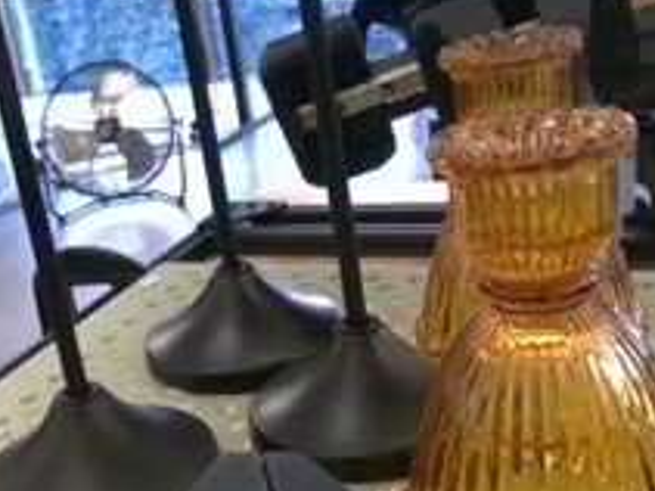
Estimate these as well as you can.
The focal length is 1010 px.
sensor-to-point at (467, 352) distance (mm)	220
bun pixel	Not in view
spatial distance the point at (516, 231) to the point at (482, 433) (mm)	44
